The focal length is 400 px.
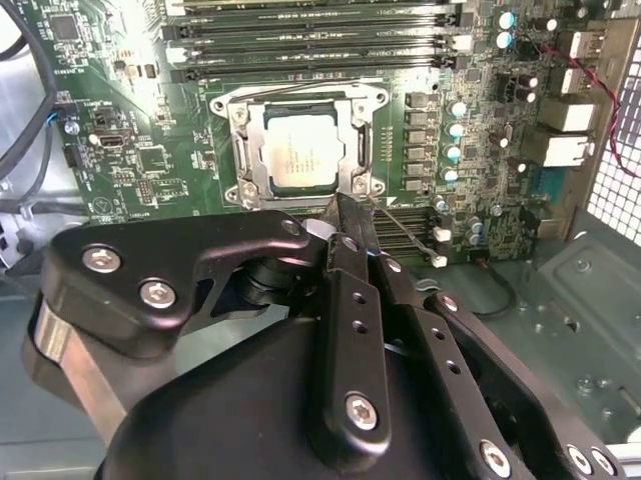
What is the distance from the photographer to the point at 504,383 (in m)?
0.099

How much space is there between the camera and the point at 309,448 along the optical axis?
6.1cm

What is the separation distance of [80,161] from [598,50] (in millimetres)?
304

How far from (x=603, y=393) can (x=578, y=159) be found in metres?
0.126

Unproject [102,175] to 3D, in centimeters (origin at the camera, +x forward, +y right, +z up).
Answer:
(25.0, -13.7, 4.0)

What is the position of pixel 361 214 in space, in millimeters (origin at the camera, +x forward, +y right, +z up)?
(159, 17, 9)

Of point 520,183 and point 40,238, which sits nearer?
point 520,183

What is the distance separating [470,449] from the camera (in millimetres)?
64

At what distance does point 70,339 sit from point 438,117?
227 mm

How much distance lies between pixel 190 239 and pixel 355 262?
0.049 meters

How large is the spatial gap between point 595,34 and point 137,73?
24.9cm

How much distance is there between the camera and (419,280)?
282 millimetres

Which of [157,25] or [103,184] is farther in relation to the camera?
[103,184]

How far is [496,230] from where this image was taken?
0.281 m

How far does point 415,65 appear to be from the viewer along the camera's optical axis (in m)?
0.226

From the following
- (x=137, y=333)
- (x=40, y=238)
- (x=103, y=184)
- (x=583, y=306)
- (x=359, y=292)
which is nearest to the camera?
(x=137, y=333)

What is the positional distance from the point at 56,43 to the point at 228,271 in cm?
20.3

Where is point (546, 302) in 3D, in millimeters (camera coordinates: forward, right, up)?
(231, 133, -38)

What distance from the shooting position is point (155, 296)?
6.9 centimetres

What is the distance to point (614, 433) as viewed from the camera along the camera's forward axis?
0.165 meters

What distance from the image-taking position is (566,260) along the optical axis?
8.91 inches

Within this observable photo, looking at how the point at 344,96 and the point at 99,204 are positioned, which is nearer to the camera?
the point at 344,96

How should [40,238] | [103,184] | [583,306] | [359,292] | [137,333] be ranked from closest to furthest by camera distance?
[137,333] → [359,292] → [583,306] → [103,184] → [40,238]
